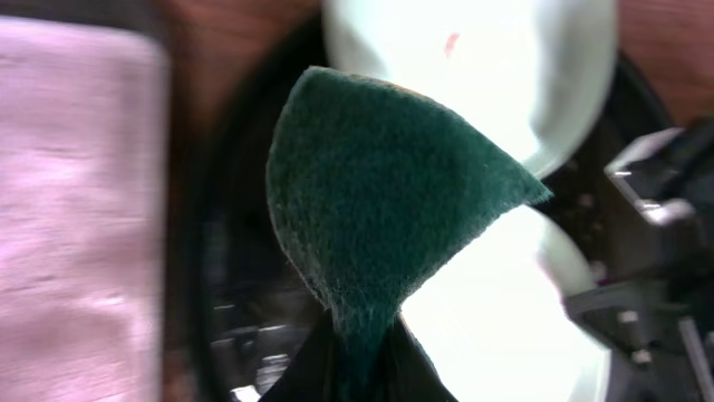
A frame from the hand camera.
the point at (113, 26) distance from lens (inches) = 7.0
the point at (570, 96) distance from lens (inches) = 9.6
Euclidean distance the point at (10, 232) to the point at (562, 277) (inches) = 12.1
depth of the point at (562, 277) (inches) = 9.5
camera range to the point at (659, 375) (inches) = 6.7
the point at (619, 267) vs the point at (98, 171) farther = point at (619, 267)
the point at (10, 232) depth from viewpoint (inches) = 6.4
